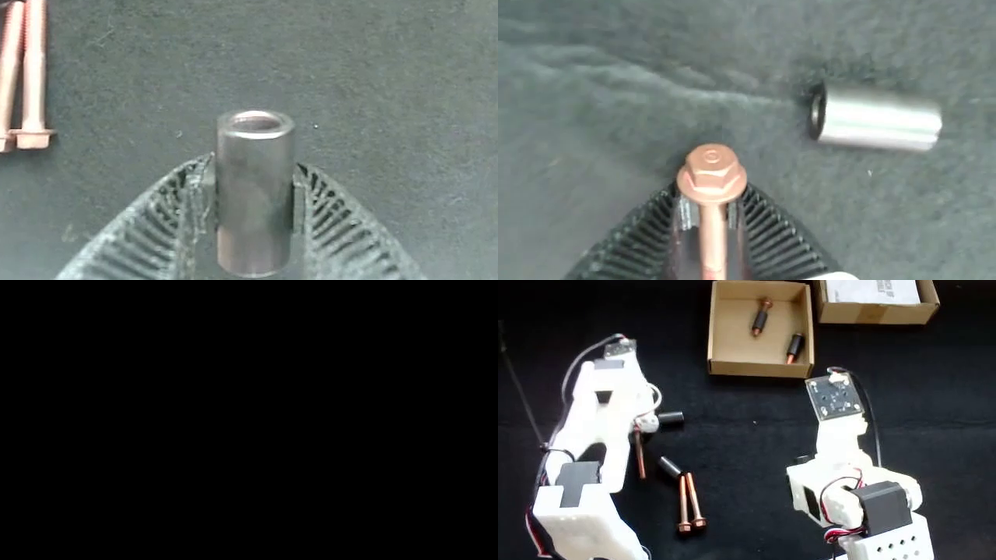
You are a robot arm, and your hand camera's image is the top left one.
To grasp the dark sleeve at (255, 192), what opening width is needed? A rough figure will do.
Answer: about 19 millimetres
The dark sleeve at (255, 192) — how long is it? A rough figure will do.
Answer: about 43 millimetres
